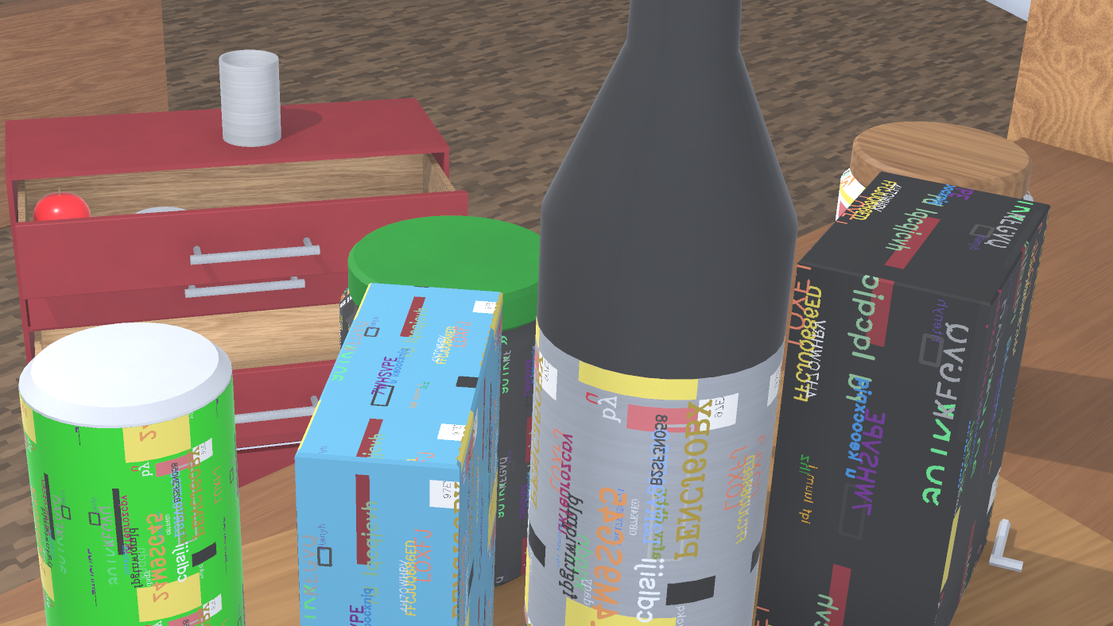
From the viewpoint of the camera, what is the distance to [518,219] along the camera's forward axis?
10.398ft

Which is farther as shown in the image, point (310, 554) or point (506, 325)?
point (506, 325)

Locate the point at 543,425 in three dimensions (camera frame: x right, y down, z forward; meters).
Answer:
(-0.004, 0.034, 0.489)

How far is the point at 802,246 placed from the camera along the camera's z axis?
932mm

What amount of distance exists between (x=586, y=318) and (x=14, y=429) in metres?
2.079

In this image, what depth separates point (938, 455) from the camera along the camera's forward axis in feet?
1.768

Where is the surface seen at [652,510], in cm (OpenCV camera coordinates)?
(2.8, 5.9, 47.6)

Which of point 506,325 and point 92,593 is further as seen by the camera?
point 506,325

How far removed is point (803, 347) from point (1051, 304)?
0.377 meters

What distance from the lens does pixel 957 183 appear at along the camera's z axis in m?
0.691

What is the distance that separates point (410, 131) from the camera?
82.61 inches

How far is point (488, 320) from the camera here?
42.3 cm

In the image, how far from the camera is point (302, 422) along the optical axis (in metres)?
1.976

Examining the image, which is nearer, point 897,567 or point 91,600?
point 91,600

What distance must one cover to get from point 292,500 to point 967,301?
0.978 ft

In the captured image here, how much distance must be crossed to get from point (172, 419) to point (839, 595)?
0.809 ft

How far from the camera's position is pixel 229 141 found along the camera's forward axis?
2027 millimetres
